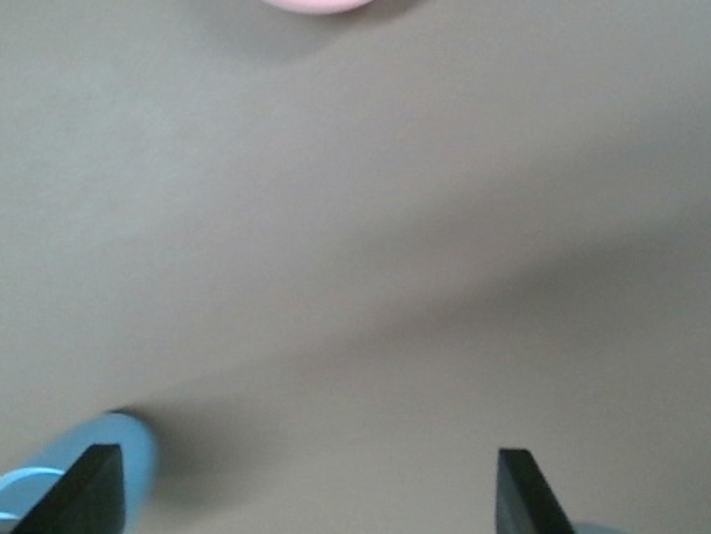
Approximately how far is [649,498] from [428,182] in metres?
0.28

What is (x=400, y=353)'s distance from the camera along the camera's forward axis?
0.45 meters

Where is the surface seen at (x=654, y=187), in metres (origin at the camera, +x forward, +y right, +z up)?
(0.420, 0.199, 0.053)

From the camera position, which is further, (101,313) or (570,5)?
(101,313)

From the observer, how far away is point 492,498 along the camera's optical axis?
46.8 centimetres

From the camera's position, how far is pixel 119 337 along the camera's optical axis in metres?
0.45

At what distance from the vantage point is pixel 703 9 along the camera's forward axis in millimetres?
396

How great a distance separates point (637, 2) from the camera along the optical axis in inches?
15.60

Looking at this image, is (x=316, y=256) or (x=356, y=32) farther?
(x=316, y=256)

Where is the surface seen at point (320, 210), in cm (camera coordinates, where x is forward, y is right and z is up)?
(42.6, -2.4, 3.8)

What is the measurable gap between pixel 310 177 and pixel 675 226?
0.25 m

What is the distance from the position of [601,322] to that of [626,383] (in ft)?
0.16

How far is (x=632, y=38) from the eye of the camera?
1.315ft

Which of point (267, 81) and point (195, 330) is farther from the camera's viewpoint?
point (195, 330)

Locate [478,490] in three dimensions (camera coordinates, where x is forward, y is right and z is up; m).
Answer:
(0.467, 0.088, -0.160)

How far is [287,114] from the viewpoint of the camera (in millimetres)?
414

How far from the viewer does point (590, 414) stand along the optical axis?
0.45 metres

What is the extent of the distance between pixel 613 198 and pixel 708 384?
0.15m

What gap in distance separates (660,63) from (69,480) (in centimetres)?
41.3

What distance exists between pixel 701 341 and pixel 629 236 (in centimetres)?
9.3

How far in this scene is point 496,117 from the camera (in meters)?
0.41
